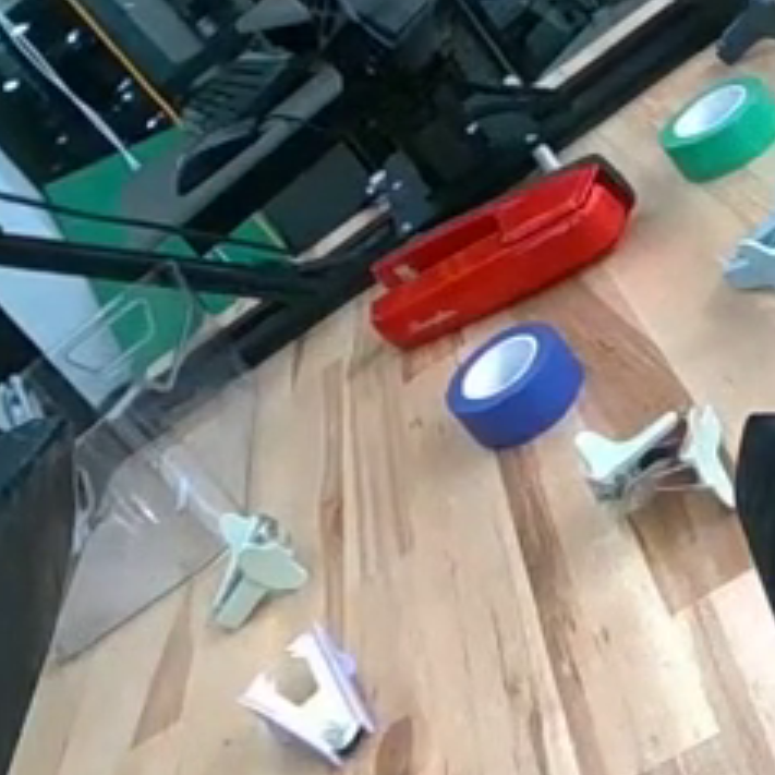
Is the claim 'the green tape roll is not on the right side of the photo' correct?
no
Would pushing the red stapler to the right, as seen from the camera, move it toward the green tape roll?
yes
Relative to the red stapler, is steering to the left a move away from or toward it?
away from
